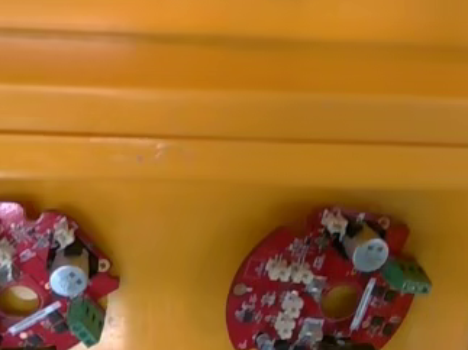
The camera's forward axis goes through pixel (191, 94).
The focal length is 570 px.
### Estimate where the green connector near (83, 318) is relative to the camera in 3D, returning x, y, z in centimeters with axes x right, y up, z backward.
[-4.8, -9.9, -25.0]

